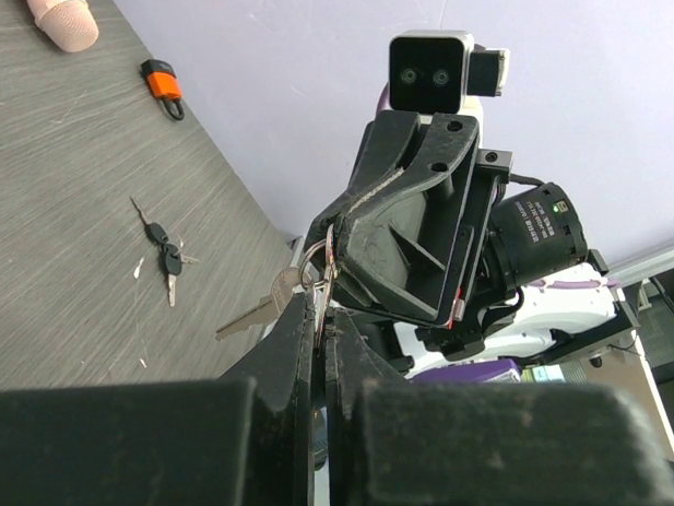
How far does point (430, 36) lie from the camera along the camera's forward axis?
0.812 ft

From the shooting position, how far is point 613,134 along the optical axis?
0.643 metres

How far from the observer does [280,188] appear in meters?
0.718

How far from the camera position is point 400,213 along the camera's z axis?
0.190 meters

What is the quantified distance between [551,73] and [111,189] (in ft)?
1.796

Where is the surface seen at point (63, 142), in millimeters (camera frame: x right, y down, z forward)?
(-240, -97, 410)

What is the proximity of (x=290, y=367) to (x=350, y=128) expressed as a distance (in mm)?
610

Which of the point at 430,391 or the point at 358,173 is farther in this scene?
the point at 358,173

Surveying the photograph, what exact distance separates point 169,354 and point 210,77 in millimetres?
412

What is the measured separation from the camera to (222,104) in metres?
0.667

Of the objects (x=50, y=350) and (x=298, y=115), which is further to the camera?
(x=298, y=115)

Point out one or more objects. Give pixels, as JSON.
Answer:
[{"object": "ring", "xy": [312, 258]}]

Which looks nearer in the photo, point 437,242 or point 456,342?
point 437,242

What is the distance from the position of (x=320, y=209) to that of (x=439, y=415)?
2.315 feet

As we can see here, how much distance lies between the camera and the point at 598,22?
1.897 feet

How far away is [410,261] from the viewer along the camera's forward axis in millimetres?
205

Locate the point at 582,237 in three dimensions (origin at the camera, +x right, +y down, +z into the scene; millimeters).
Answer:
(147, -9, 282)

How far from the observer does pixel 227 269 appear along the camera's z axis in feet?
1.797
